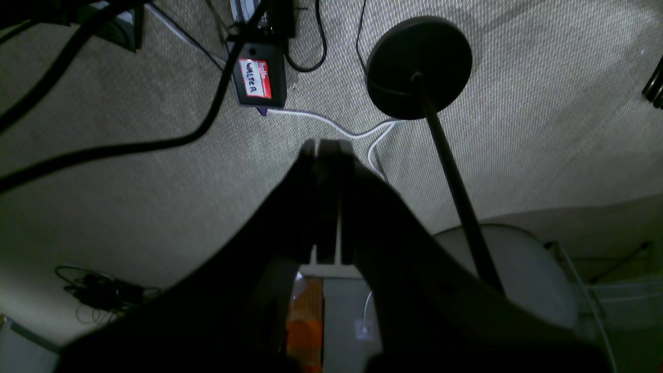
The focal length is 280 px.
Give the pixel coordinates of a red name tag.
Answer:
(257,79)

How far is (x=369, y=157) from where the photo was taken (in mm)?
789

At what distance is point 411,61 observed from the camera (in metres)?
0.558

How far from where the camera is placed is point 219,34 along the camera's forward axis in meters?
0.569

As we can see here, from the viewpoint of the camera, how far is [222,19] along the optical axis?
0.549 metres

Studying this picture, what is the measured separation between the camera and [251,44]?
485 mm
